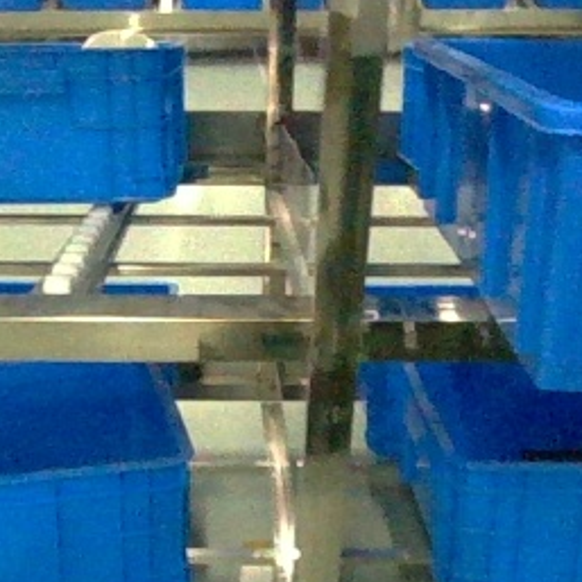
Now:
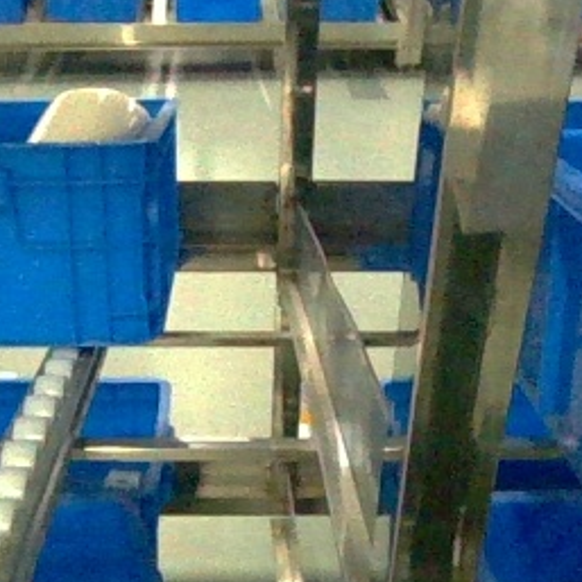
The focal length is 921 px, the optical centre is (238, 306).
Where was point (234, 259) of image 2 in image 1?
[230, 173]
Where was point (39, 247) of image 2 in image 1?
[85, 126]
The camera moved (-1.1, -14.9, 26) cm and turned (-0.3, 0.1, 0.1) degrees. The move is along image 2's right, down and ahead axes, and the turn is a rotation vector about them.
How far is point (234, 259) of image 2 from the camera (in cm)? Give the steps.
Same point in image 1: (230, 173)
Lens distortion: small
Without the rotation = (230, 173) rotated by (0.3, -0.1, -0.1) degrees = (228, 168)
Disparity in y = 168 - 259 = -91 px
Pixels from centre = 168 - 306 = -138 px
Depth = (focal length * move down - pixels from centre * move ahead) / disparity = (921 * (-14.9) - (-138) * 26) / (-91) = (-13722.9 - (-3588)) / (-91) = -10134.9 / (-91) = 111.4 cm
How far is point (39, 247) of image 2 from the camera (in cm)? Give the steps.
Same point in image 1: (85, 126)
Lens distortion: small
Without the rotation = (85, 126) rotated by (0.3, -0.1, -0.1) degrees = (83, 121)
Disparity in y = 121 - 247 = -126 px
Pixels from centre = 121 - 306 = -185 px
Depth = (focal length * move down - pixels from centre * move ahead) / disparity = (921 * (-14.9) - (-185) * 26) / (-126) = (-13722.9 - (-4810)) / (-126) = -8912.9 / (-126) = 70.7 cm
